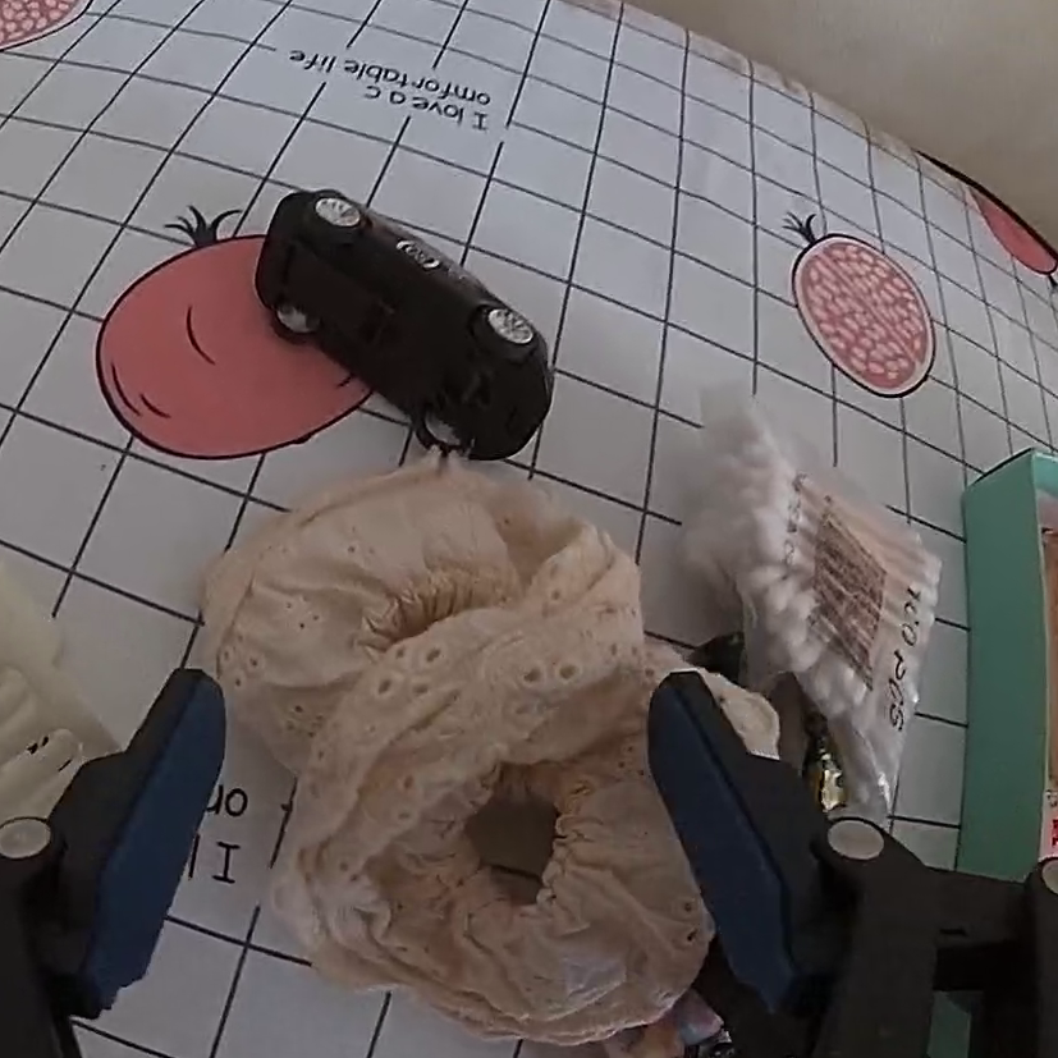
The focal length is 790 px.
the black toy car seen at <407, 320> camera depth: 15.8 centimetres
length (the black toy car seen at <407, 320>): 7.3 centimetres
